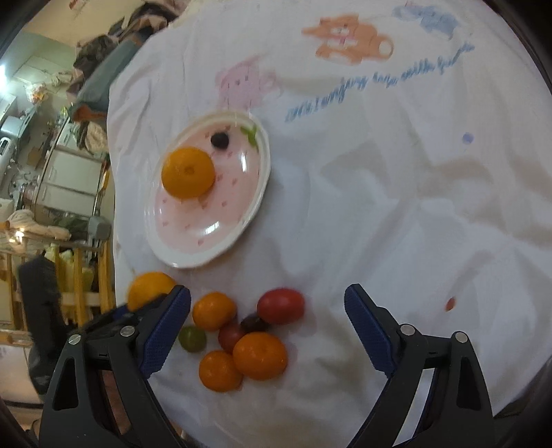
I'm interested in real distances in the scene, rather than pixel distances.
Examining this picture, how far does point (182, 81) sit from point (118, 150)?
0.217 metres

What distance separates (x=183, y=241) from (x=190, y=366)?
0.152 m

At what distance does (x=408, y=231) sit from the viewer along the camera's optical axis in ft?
0.436

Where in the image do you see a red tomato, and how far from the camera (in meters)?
[281, 305], 0.157 meters

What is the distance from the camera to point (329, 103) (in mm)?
178

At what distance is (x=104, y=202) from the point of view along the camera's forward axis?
1762 mm

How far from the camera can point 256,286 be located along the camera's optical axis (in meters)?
0.191

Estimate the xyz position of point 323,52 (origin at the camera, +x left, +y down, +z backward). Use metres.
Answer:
(-0.069, -0.220, -0.189)

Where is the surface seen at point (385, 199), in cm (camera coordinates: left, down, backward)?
(-9.0, -2.3, -14.4)

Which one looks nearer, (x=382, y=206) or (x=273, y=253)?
(x=382, y=206)

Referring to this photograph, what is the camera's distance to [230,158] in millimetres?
242

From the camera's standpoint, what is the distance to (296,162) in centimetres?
19.0

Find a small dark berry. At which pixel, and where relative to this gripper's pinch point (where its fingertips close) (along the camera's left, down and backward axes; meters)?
[220, 140], offset (0.059, -0.146, -0.111)

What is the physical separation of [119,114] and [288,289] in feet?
1.737

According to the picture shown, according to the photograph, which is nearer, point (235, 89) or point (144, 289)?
point (144, 289)

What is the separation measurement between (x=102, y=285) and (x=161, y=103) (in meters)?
1.385

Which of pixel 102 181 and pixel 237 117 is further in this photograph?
pixel 102 181

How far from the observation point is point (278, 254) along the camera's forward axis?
7.26 inches

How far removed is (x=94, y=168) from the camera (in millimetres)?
1881
